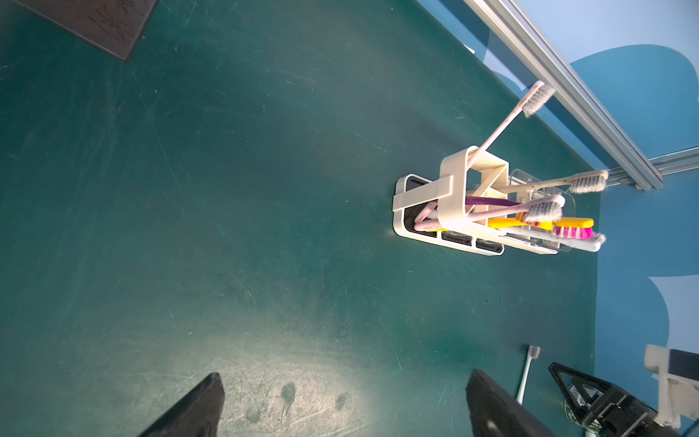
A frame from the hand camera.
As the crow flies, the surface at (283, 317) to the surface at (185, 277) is 10.2 centimetres.
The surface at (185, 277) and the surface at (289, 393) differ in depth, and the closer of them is the surface at (185, 277).
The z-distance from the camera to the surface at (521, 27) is 37.1 centimetres.
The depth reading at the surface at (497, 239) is 30.3 centimetres.
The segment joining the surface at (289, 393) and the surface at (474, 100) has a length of 51.0 centimetres.
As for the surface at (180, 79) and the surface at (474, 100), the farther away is the surface at (474, 100).
